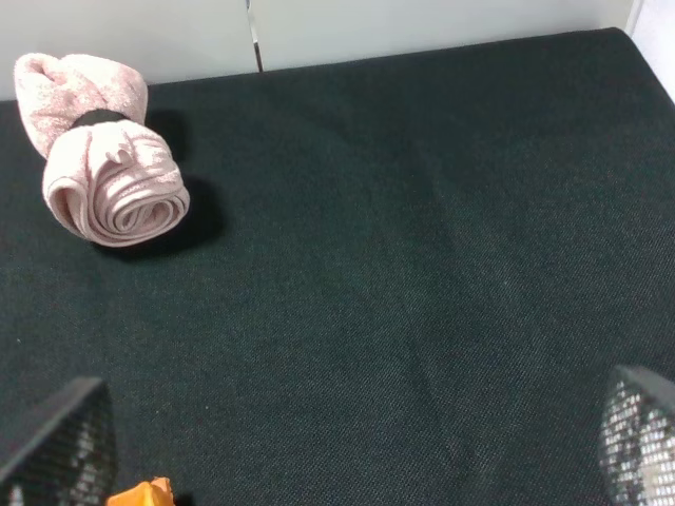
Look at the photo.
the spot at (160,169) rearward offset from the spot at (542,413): 7.3 cm
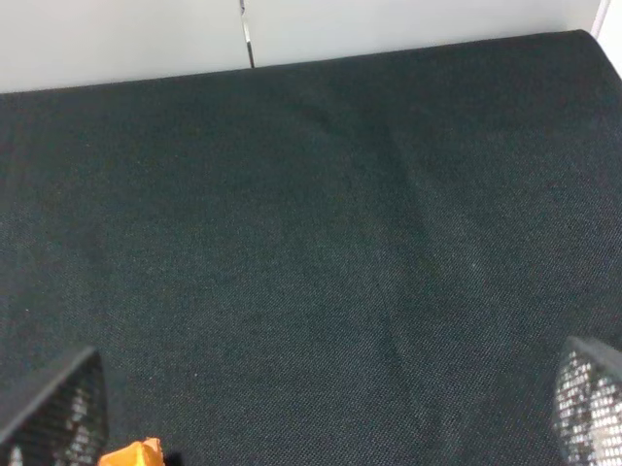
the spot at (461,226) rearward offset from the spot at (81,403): 39.1 cm
